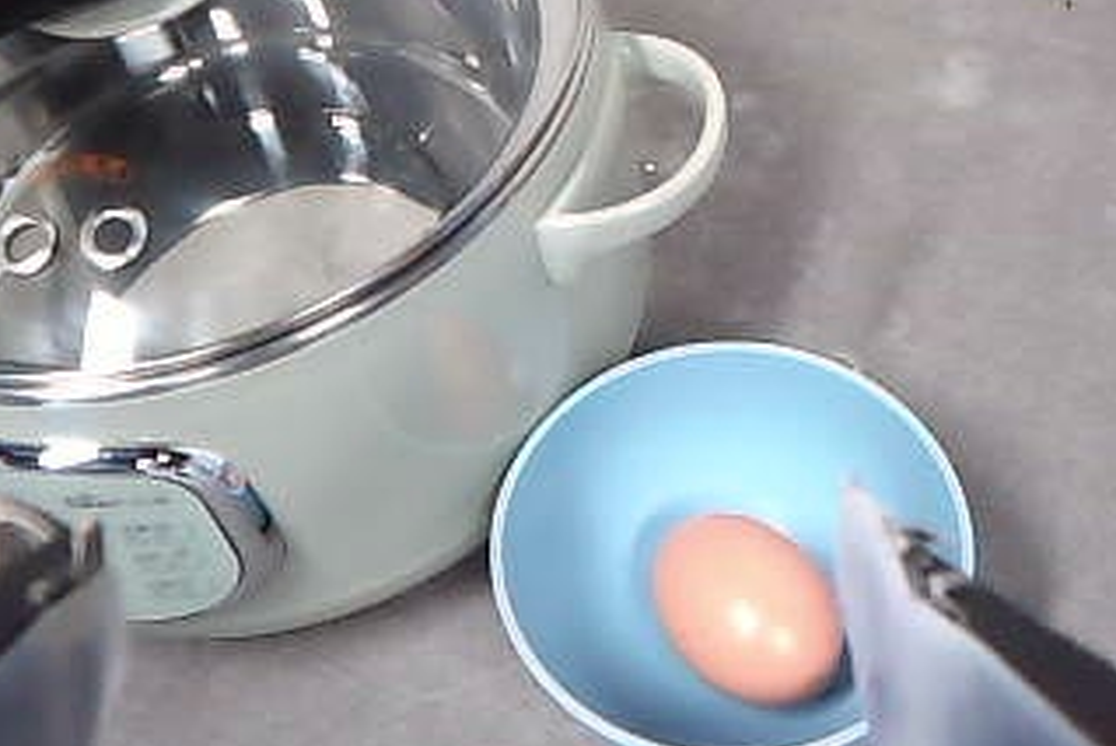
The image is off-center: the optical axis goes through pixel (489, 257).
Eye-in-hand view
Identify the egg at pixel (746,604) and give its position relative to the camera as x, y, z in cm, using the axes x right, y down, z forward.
6.5, 8.8, 40.1
